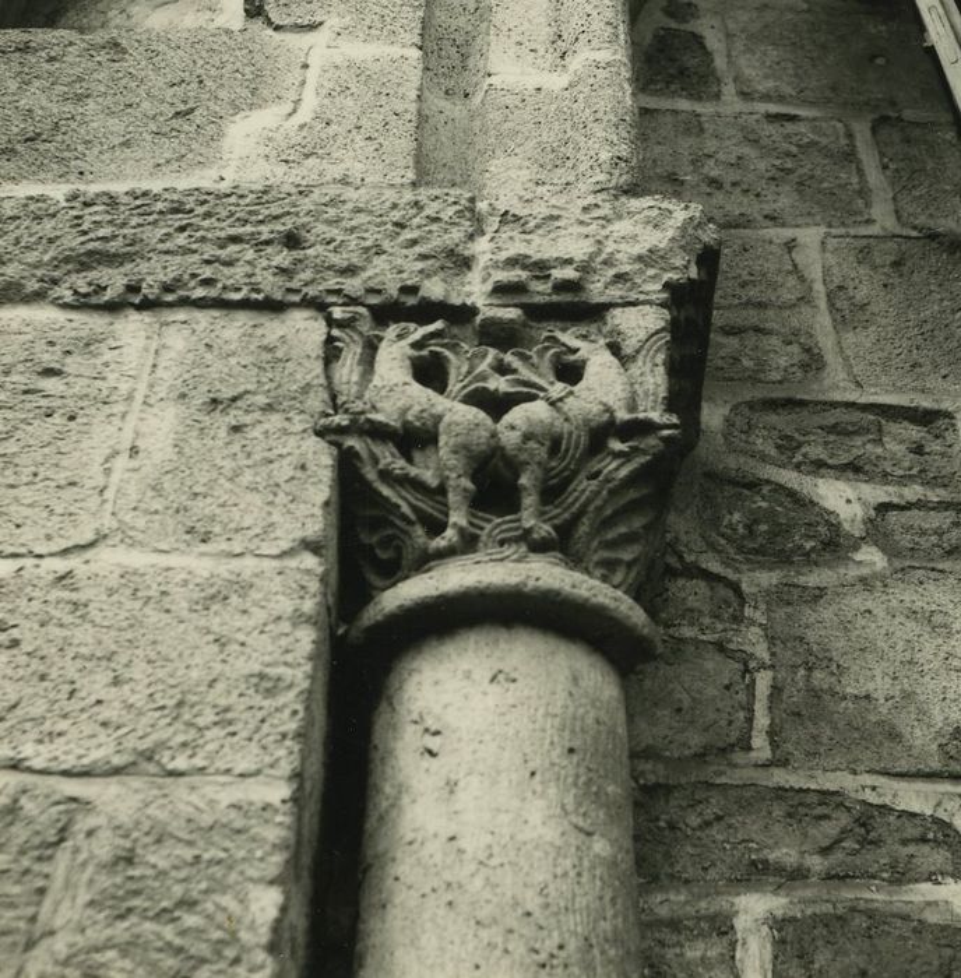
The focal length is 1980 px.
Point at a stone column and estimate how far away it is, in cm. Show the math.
Pixel: (503, 626)
Edges: (492, 973), (514, 313)
Size in pixels = √((514 − 492)² + (973 − 313)²) = 660 px
Physical size ≈ 67.2 cm
Distance from the camera = focal length × physical size / size in pixels = 1980 × 67.2 / 660 = 201.6 cm
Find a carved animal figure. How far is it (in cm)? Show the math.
Pixel: (432, 424)
Edges: (395, 326), (465, 544)
Size in pixels = √((465 − 395)² + (544 − 326)²) = 229 px
Physical size ≈ 24.4 cm
Distance from the camera = focal length × physical size / size in pixels = 1980 × 24.4 / 229 = 211.0 cm
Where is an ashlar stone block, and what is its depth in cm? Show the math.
Pixel: (229, 436)
Edges: (204, 551), (260, 313)
Size in pixels = √((260 − 204)² + (551 − 313)²) = 244 px
Physical size ≈ 26.1 cm
Distance from the camera = focal length × physical size / size in pixels = 1980 × 26.1 / 244 = 211.8 cm
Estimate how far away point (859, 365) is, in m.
2.667
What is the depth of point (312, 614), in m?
1.965
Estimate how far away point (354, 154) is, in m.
2.427
